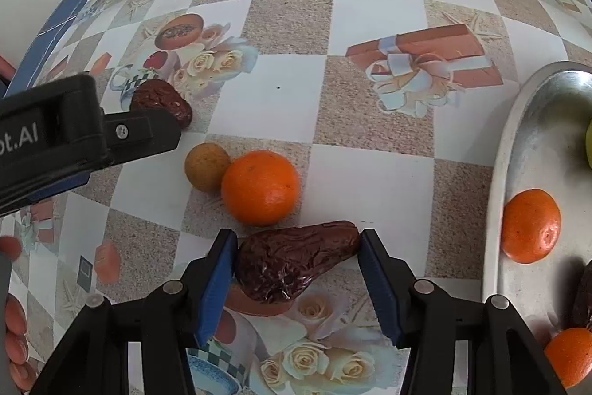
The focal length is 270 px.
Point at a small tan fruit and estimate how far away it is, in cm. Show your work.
Pixel: (206, 161)
Edges: (196, 188), (215, 144)
Size in the image = sqrt((215 - 196)**2 + (188 - 144)**2) = 48 px
Real size ~ 2.5 cm
Depth = focal length * real size / size in the image = 270 * 2.5 / 48 = 14.1 cm
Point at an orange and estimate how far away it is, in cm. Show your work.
Pixel: (260, 185)
Edges: (221, 188), (299, 188)
Size in the image = 299 - 221 = 78 px
Real size ~ 3.5 cm
Depth = focal length * real size / size in the image = 270 * 3.5 / 78 = 12.1 cm
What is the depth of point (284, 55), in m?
0.167
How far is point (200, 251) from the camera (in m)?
0.136
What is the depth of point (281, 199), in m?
0.114
